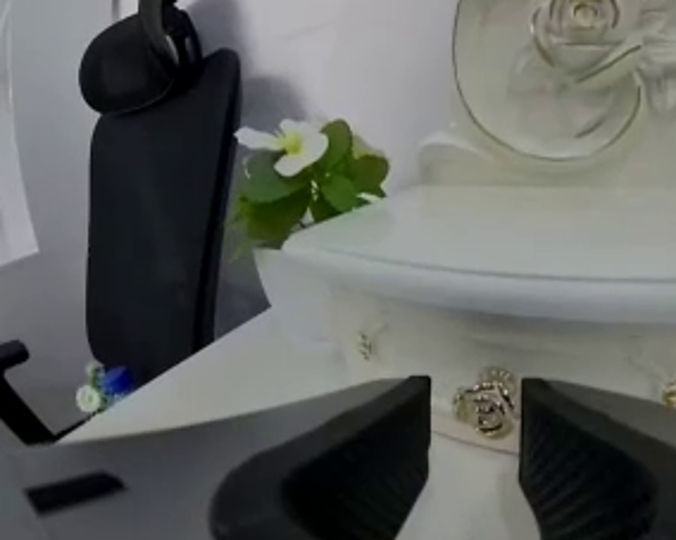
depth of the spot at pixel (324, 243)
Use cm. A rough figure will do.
Around 15 cm.
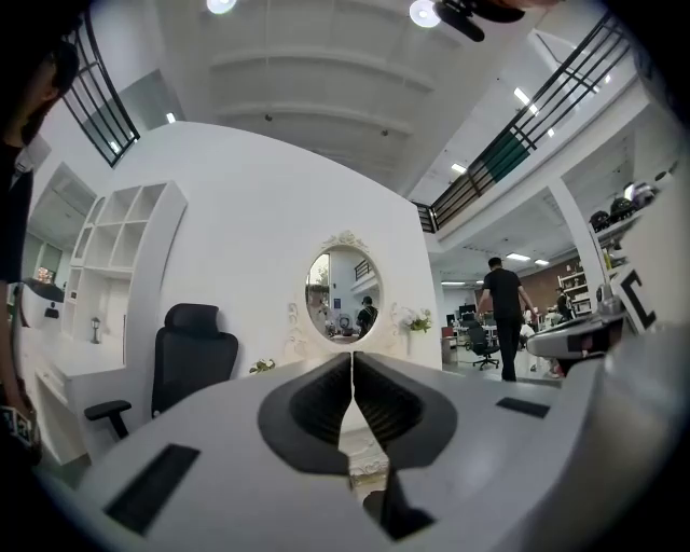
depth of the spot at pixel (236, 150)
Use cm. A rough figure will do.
Around 110 cm.
